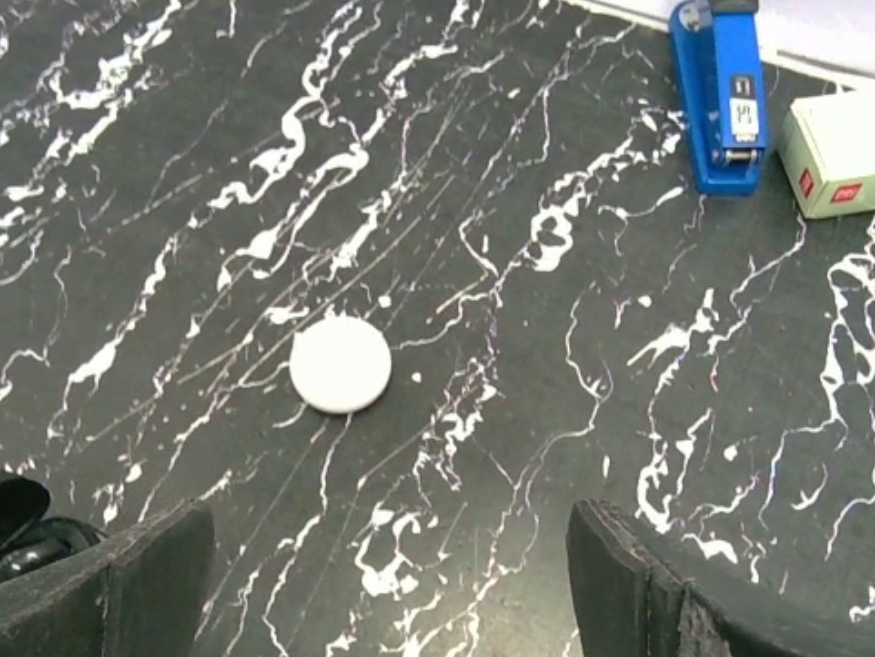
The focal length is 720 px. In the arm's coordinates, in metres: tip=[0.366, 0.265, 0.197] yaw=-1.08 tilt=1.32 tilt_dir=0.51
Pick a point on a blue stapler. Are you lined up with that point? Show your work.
Blue stapler: pixel (712, 28)
Spot straight below the gripper: (438, 644)
Error right in the image ≈ 0.160 m
Error up in the image ≈ 0.314 m
Image right, in the arm's axes = (cos(yaw), sin(yaw)) = (cos(-1.08), sin(-1.08)) = (0.471, -0.882)
Image up, in the arm's axes = (-sin(yaw), cos(yaw)) = (0.882, 0.471)
Move = error right · image right + error up · image up = 0.160 · (0.471, -0.882) + 0.314 · (0.882, 0.471) = (0.352, 0.007) m
Target = tip + move = (0.366, 0.265) + (0.352, 0.007) = (0.718, 0.272) m
Distance to move = √(0.352² + 0.007²) = 0.352 m
Lined up (within 0.02 m)? 0.352 ≥ 0.02, so no
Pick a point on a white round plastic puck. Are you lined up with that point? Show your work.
White round plastic puck: pixel (341, 359)
Spot straight below the gripper: (438, 644)
Error right in the image ≈ -0.043 m
Error up in the image ≈ 0.132 m
Image right, in the arm's axes = (cos(yaw), sin(yaw)) = (cos(-1.08), sin(-1.08)) = (0.471, -0.882)
Image up, in the arm's axes = (-sin(yaw), cos(yaw)) = (0.882, 0.471)
Move = error right · image right + error up · image up = -0.043 · (0.471, -0.882) + 0.132 · (0.882, 0.471) = (0.096, 0.100) m
Target = tip + move = (0.366, 0.265) + (0.096, 0.100) = (0.462, 0.365) m
Distance to move = √(0.096² + 0.100²) = 0.139 m
Lined up (within 0.02 m)? 0.139 ≥ 0.02, so no
